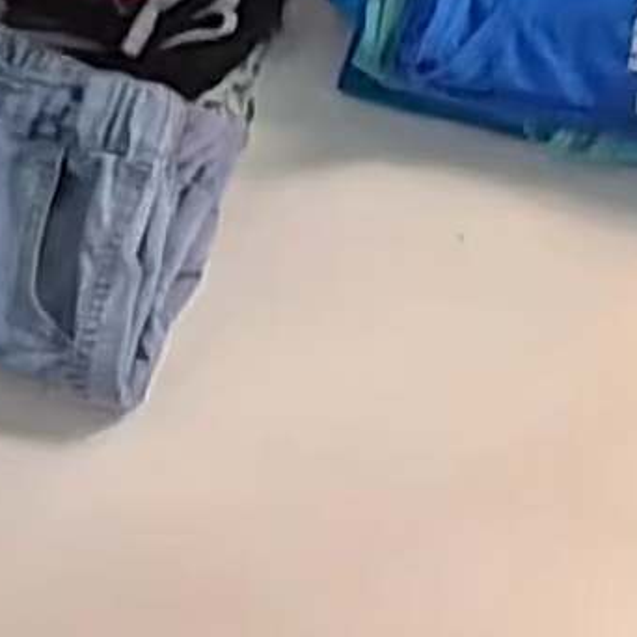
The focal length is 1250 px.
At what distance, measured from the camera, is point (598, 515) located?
0.834 metres

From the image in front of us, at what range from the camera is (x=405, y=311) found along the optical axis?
2.815ft

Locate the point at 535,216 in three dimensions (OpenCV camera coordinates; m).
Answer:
(0.145, -0.067, 0.837)

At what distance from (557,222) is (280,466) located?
24.9cm

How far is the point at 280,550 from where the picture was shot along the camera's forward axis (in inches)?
33.33

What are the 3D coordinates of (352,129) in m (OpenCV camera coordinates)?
(0.023, -0.122, 0.821)

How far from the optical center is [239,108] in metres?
0.795

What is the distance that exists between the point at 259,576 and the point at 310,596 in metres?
0.038

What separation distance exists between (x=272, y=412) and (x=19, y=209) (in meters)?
0.235

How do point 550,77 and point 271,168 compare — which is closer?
point 550,77

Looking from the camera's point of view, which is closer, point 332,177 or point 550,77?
point 550,77

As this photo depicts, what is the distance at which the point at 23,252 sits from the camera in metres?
0.694

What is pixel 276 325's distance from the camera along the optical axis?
846mm

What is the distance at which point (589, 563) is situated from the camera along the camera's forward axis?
2.723 ft

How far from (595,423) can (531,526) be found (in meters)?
0.082

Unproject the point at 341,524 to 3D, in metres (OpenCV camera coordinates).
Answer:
(0.016, 0.143, 0.855)

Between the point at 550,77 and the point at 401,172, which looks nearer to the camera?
the point at 550,77

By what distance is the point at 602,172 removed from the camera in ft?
2.689

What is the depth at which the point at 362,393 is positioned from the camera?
86.1cm

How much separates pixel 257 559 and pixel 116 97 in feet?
1.074

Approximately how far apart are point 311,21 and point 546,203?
0.639 feet
